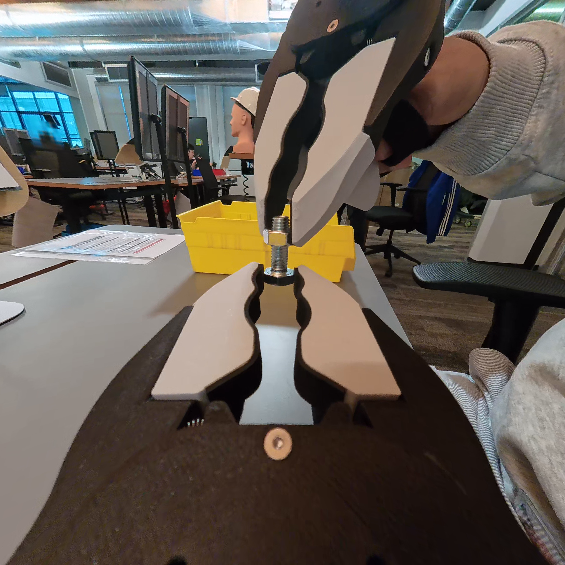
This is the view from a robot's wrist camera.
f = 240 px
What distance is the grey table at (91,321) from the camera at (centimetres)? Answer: The camera is 29.4 centimeters from the grey table at (91,321).
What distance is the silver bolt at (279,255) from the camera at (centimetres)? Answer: The camera is 12.8 centimeters from the silver bolt at (279,255).
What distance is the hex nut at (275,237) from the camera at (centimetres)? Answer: The camera is 12.3 centimeters from the hex nut at (275,237).
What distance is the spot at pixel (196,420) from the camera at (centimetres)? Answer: The camera is 6.3 centimeters from the spot at pixel (196,420).
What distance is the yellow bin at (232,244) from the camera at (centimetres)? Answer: The camera is 39.6 centimeters from the yellow bin at (232,244).
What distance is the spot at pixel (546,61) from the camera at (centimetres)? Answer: The camera is 15.4 centimeters from the spot at pixel (546,61).
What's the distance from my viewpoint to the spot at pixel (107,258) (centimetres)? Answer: Looks like 48.1 centimeters.
